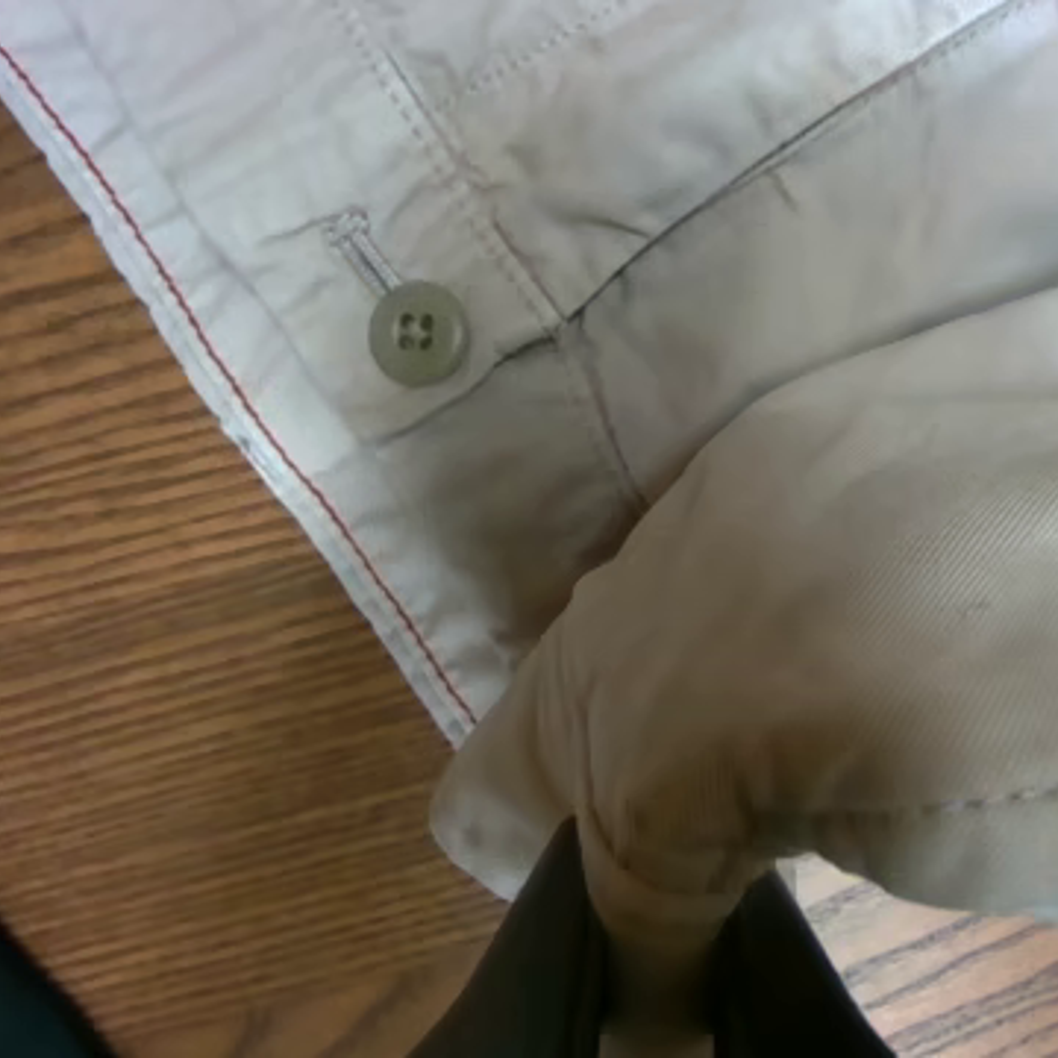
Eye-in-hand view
the button distance from viewpoint = 169 millimeters.
the button real width = 17 millimeters.
